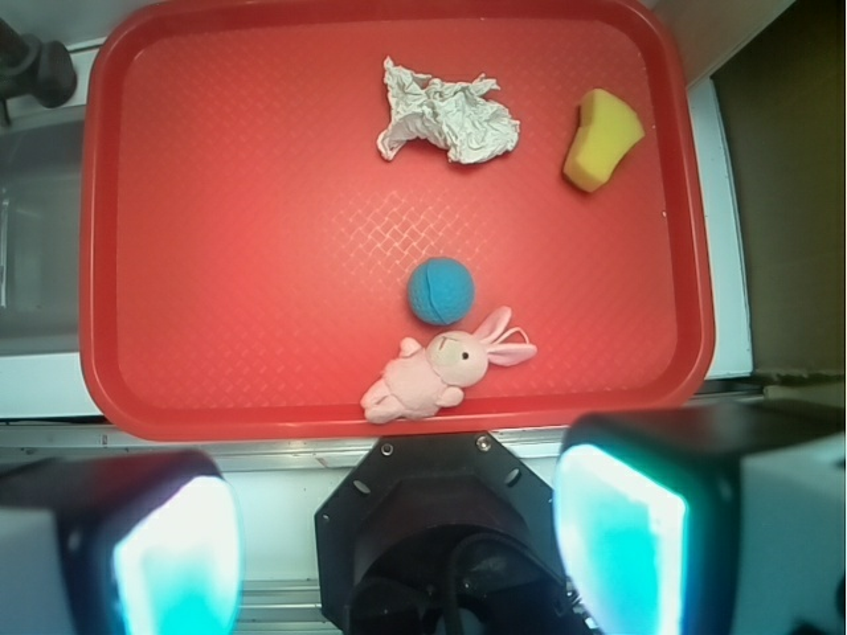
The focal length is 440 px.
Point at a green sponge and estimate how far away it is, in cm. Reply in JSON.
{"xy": [601, 139], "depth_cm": 26.7}
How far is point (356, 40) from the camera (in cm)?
29.5
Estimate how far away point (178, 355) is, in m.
0.279
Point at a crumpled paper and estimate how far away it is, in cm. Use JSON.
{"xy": [442, 118], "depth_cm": 26.5}
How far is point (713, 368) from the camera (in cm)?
29.1
